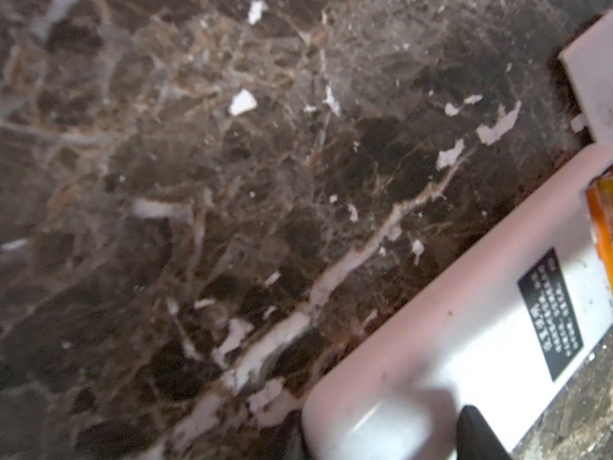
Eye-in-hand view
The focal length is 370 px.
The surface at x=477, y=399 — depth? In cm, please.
Approximately 9.5 cm.
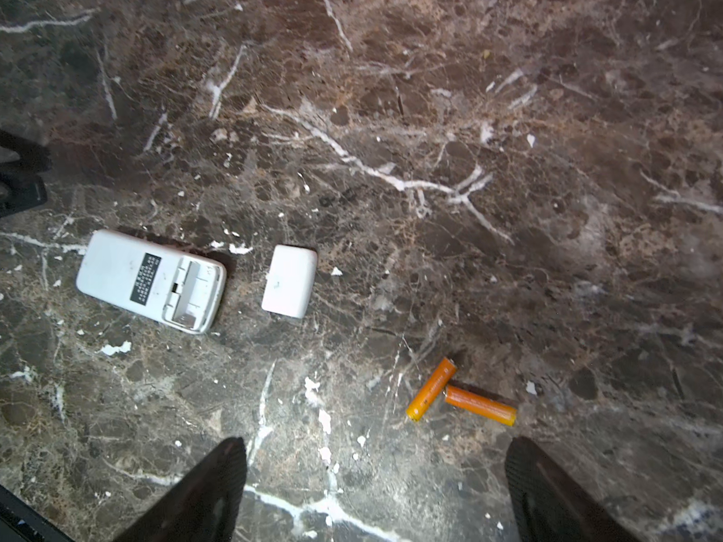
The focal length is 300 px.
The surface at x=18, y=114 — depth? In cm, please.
Approximately 35.0 cm.
